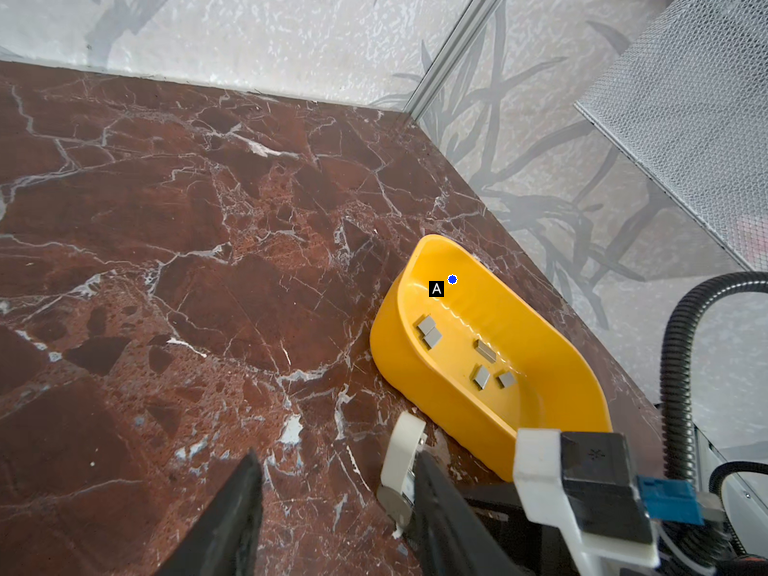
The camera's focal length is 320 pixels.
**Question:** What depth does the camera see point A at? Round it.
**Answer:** 36cm

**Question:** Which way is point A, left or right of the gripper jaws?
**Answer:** Right

